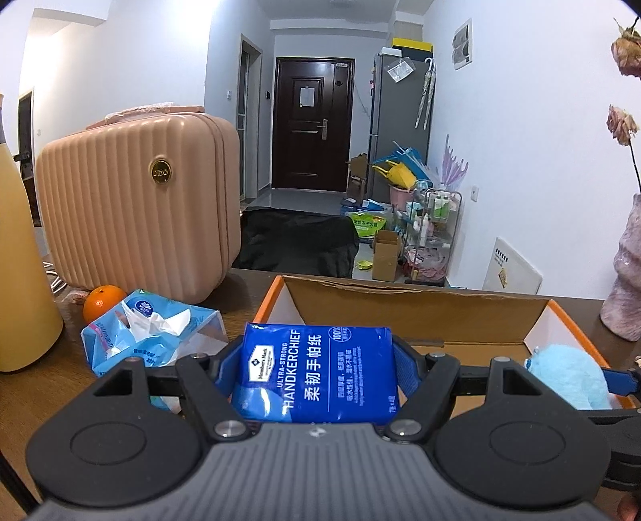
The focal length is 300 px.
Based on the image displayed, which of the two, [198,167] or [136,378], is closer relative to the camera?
[136,378]

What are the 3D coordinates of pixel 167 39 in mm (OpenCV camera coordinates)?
(-1359, -2042, 1828)

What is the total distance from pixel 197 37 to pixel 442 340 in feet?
9.239

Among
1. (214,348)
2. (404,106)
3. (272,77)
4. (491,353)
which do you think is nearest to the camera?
(214,348)

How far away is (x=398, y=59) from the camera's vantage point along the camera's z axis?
221.1cm

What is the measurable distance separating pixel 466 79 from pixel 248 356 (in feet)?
7.109

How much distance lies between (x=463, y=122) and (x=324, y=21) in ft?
9.879

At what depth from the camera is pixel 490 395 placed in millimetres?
71

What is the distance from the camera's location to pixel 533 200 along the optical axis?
0.957 metres

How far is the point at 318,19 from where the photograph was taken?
3145 millimetres

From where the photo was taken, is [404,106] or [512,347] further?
[404,106]

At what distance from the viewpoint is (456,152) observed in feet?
6.043

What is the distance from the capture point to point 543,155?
0.861 m

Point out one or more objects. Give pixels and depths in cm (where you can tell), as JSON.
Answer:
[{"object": "pink ribbed suitcase", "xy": [136, 204], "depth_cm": 28.6}, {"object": "blue handkerchief tissue pack", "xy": [317, 373], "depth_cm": 11.6}, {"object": "yellow bottle", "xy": [20, 257]}, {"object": "opened blue-and-white tissue bag", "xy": [152, 333], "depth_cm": 22.5}, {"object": "open cardboard box", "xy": [417, 311], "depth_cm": 31.3}]

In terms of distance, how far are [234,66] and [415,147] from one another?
6.686 feet

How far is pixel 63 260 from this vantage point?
1.066 feet

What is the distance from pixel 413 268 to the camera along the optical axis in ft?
6.511

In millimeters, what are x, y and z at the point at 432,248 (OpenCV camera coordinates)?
(762, -130, 1914)
